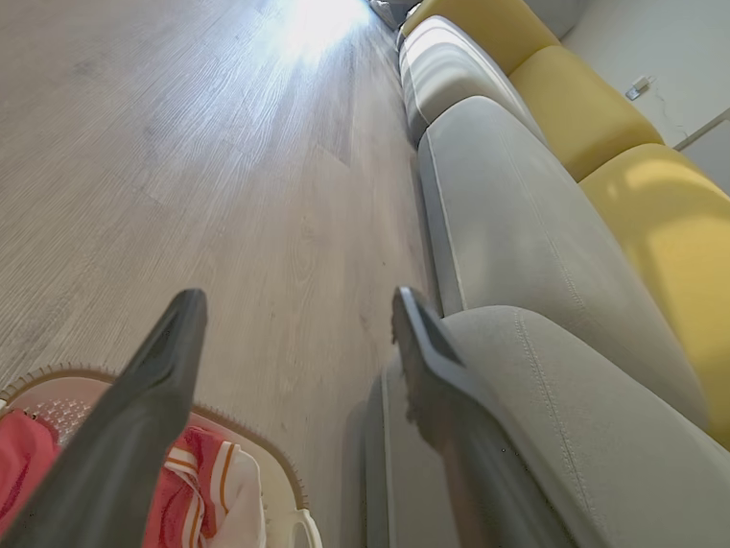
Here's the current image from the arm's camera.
Query: What's the camera's distance to the point at (723, 34)?
[A] 10.2 feet [B] 14.6 feet [C] 7.1 feet
Result: C
Query: What's the camera's distance to the point at (637, 241)?
[A] 22.9 feet [B] 2.4 feet [C] 10.8 feet [D] 5.1 feet
Result: D
Query: What's the camera's distance to the point at (250, 38)?
[A] 2.8 feet [B] 4.7 feet [C] 7.9 feet
Result: B
Query: What's the camera's distance to the point at (341, 171)?
[A] 2.7 feet [B] 1.6 feet [C] 4.3 feet
Result: C
Query: What's the camera's distance to the point at (665, 207)?
[A] 5.1 feet [B] 3.5 feet
Result: A
Query: What's the camera's distance to the point at (83, 278)?
[A] 1.9 feet [B] 1.0 feet
Result: A
Query: Tell me how far into the scene the point at (73, 191) sits, measured from the camera.
[A] 3.5 feet [B] 1.3 feet [C] 5.8 feet [D] 2.1 feet
Result: D
Query: How far is the point at (341, 171) from the point at (250, 38)?
[A] 0.9 feet [B] 1.9 feet [C] 2.7 feet [D] 1.3 feet
Result: B
